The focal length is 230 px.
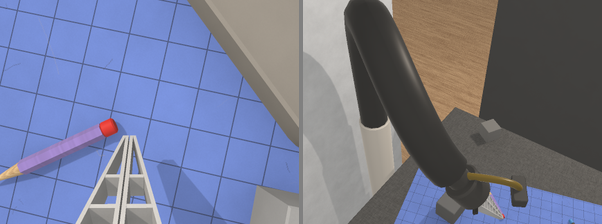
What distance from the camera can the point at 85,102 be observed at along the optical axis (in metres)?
0.151

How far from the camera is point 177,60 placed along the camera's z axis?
0.492ft

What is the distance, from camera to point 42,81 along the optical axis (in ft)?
0.504

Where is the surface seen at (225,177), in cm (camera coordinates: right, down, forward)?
(4.8, 4.2, 14.5)

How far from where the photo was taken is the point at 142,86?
0.150m

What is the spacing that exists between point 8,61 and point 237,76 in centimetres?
15.2

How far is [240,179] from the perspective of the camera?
0.144 metres

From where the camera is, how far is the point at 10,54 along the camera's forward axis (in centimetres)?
15.6

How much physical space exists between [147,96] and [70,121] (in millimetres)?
53

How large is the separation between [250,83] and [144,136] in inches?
2.95

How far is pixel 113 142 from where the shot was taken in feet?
0.490

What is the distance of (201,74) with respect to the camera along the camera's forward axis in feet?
0.488

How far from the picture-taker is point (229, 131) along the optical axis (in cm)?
14.6

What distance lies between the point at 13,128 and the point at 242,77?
15.4cm

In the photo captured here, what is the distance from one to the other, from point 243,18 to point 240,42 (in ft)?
0.092

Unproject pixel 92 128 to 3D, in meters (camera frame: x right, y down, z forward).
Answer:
(-0.036, 0.010, 0.143)

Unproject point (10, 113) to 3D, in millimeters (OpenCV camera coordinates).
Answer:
(-93, 1, 154)
